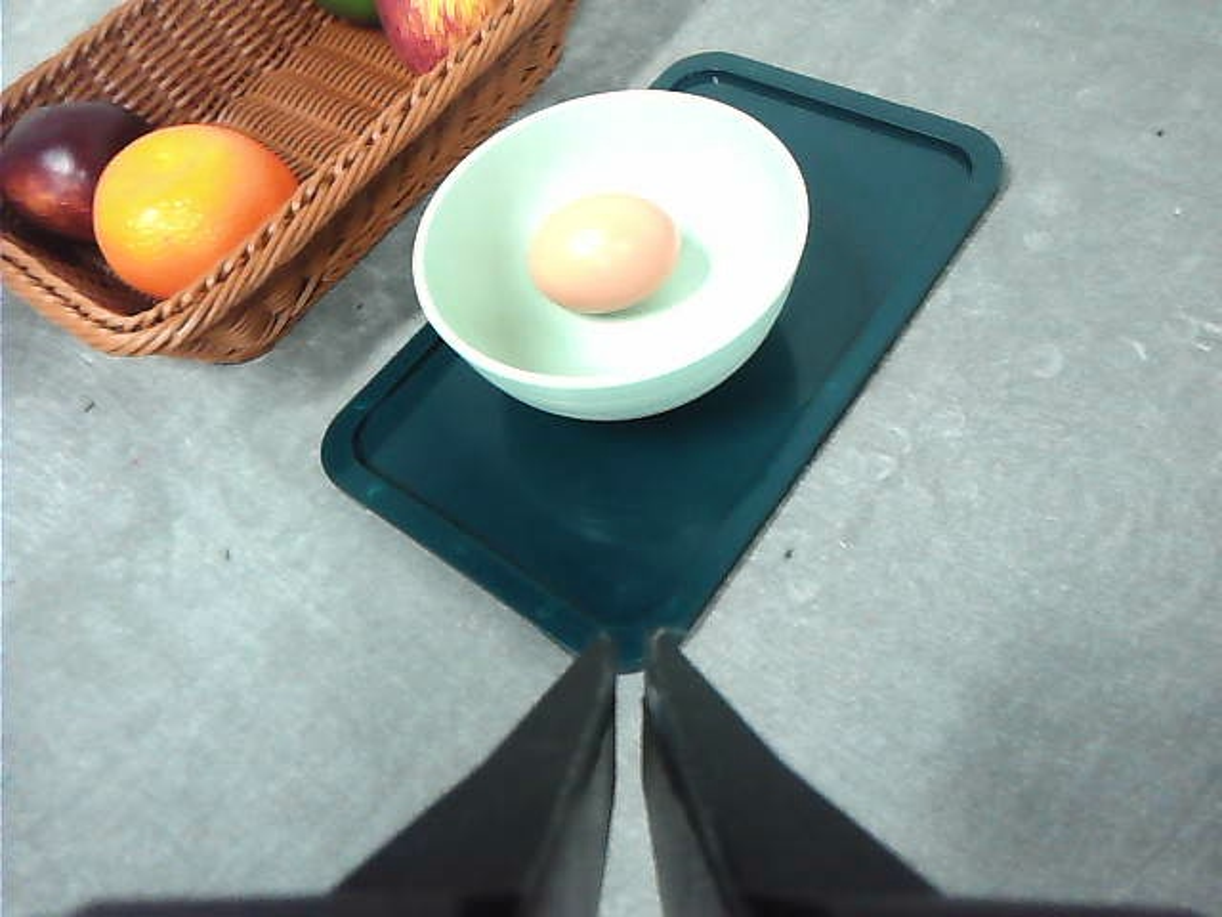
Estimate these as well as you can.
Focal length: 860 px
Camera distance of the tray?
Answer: 13.2 inches
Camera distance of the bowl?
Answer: 12.8 inches
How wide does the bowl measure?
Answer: 5.2 inches
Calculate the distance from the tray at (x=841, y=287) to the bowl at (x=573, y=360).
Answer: 4.3 inches
